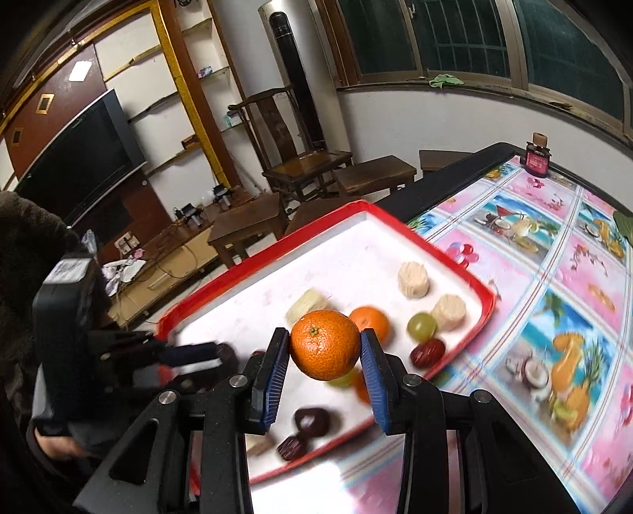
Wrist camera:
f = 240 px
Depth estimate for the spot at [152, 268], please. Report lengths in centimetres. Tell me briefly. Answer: Roughly 137 centimetres.
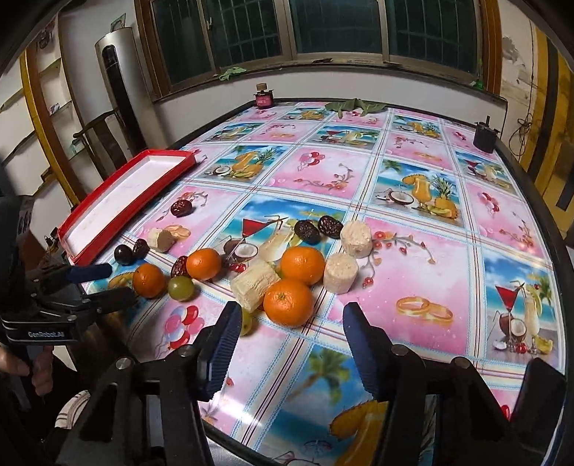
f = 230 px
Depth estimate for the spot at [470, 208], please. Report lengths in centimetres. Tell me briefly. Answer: Roughly 23 centimetres.
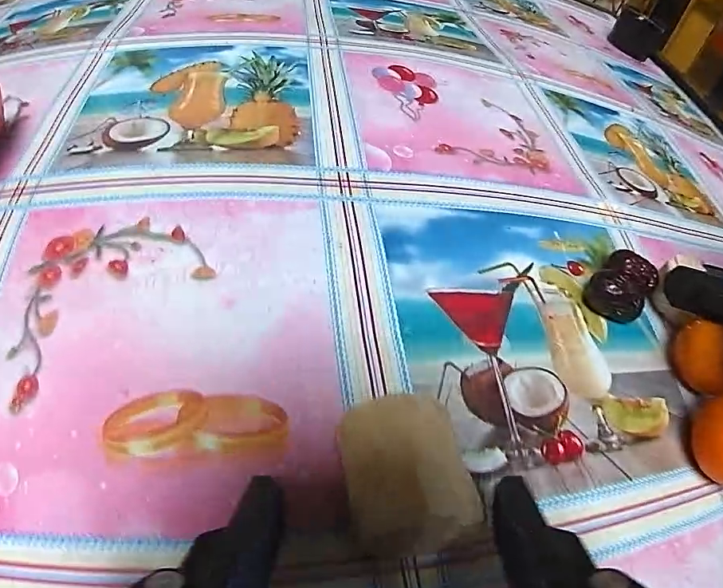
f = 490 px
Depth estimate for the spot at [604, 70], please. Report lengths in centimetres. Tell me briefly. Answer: Roughly 42 centimetres.
